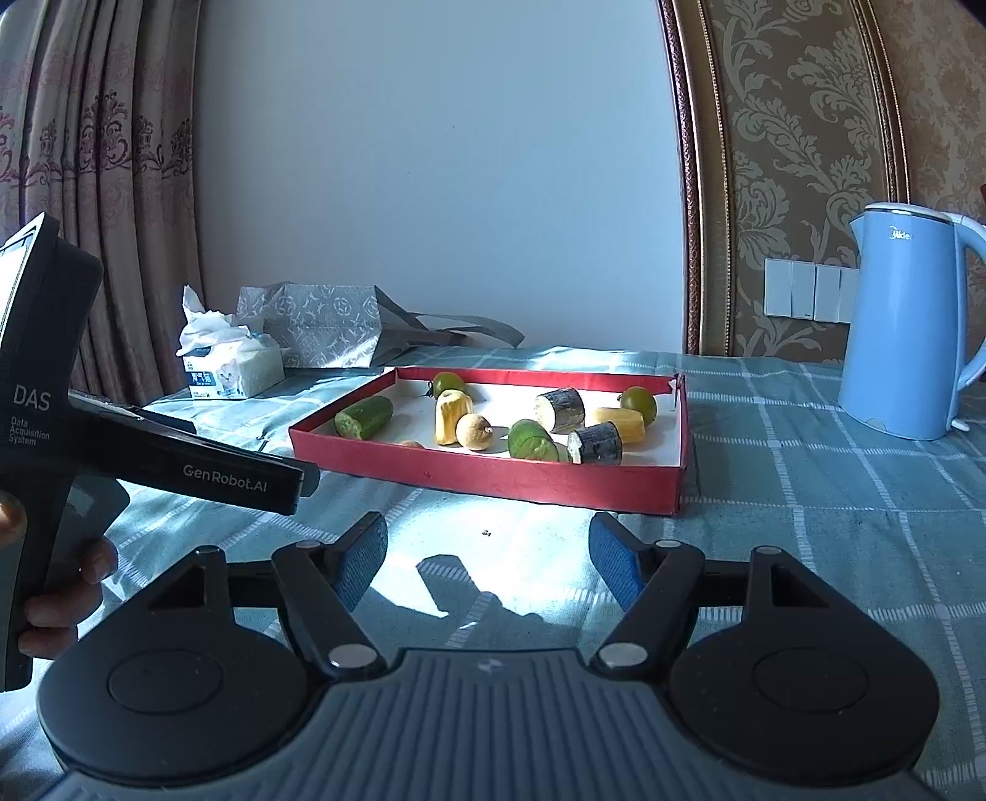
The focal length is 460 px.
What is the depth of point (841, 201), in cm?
50.2
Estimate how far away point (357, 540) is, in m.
0.109
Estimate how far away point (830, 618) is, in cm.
5.4
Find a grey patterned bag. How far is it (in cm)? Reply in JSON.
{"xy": [320, 323], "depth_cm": 64.6}
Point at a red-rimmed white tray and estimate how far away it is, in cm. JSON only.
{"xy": [645, 485], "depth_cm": 26.8}
